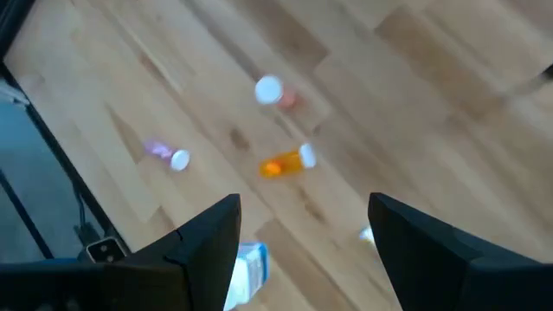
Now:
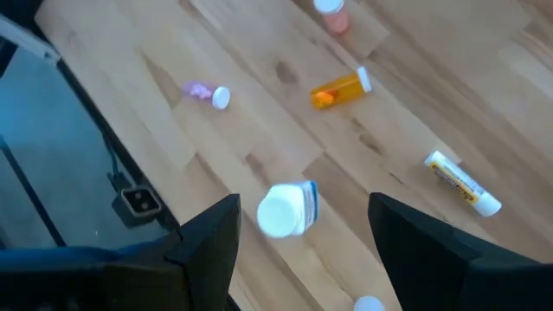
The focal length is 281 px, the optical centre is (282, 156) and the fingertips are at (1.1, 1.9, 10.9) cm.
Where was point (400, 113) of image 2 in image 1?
[340, 187]
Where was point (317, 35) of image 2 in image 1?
[267, 107]
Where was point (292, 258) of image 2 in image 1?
out of view
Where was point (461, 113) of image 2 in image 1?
[393, 191]
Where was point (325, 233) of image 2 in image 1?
[275, 293]
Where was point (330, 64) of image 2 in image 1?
[279, 135]
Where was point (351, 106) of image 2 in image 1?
[298, 177]
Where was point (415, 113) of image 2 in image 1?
[354, 187]
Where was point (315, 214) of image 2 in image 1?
[264, 278]
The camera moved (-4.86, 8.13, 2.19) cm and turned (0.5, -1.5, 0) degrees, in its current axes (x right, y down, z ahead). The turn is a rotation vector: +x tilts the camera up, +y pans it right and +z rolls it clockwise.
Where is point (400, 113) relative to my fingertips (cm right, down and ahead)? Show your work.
Match in image 1: (340, 187)
Lens distortion: small
With the camera's turn undone = (340, 187) rotated by (-0.5, 1.5, 0) degrees = (348, 190)
Shift in y = 190 - 113 = 77 px
Pixels from centre = 190 - 156 = 34 px
Depth = (focal length * move down - pixels from centre * move ahead) / shift = (281 * 8.13 - 34 * 2.19) / 77 = (2284.53 - 74.46) / 77 = 2210.07 / 77 = 28.7 cm
Right of the camera = (x - centre x) * depth / focal length = (400 - 282) * 28.7 / 281 = 12.1 cm
Down from the camera = (y - centre y) * depth / focal length = (113 - 156) * 28.7 / 281 = -4.4 cm
Offset = (right, down, depth) - fingertips = (12.1, -4.4, 28.7) - (1.1, 1.9, 10.9) = (11.0, -6.3, 17.8) cm
Is that point where the fingertips would close? no
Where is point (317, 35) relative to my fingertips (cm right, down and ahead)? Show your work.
Match in image 1: (267, 107)
Lens distortion: small
With the camera's turn undone = (267, 107) rotated by (-0.5, 1.5, 0) degrees = (274, 110)
Shift in y = 110 - 35 = 75 px
Pixels from centre = 110 - 156 = -46 px
Depth = (focal length * move down - pixels from centre * move ahead) / shift = (281 * 8.13 - (-46) * 2.19) / 75 = (2284.53 - (-100.74)) / 75 = 2385.27 / 75 = 31.8 cm
Right of the camera: about 3.9 cm
Down from the camera: about -13.8 cm
Offset = (right, down, depth) - fingertips = (3.9, -13.8, 31.8) - (1.1, 1.9, 10.9) = (2.8, -15.7, 20.9) cm
Is that point where the fingertips would close? no
